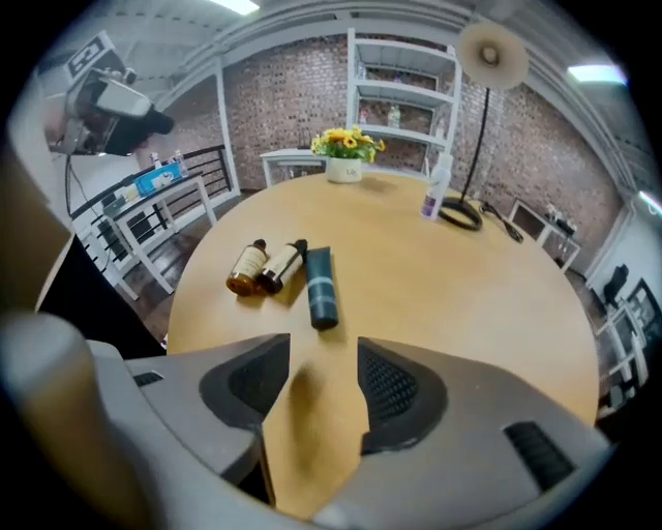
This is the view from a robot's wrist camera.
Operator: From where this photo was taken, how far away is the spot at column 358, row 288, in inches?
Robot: 6.9 in
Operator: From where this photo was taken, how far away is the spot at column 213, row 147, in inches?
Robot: 76.9 in
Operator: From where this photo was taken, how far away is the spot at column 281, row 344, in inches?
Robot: 3.6 in
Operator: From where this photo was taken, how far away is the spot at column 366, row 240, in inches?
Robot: 9.7 in
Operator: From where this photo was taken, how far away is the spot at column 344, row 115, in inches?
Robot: 62.4 in
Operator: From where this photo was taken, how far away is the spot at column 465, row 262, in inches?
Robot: 8.3 in
